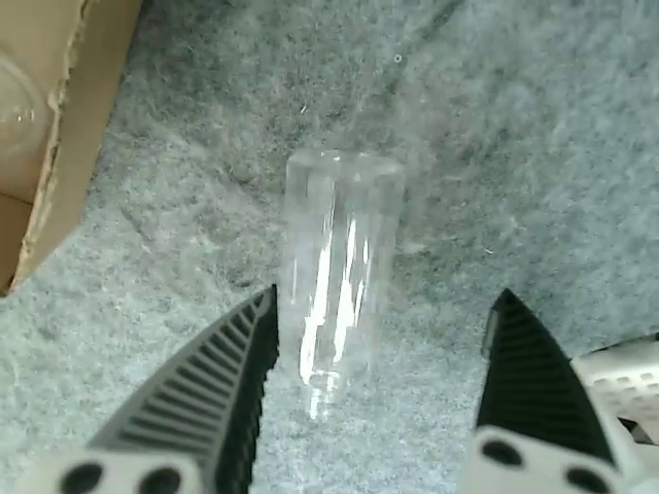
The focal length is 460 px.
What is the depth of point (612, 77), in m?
0.180
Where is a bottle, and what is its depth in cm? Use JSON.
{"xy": [344, 196], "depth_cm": 19.9}
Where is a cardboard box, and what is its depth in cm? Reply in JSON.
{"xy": [72, 79], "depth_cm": 13.5}
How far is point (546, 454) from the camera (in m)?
0.074
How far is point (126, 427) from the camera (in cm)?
8.3
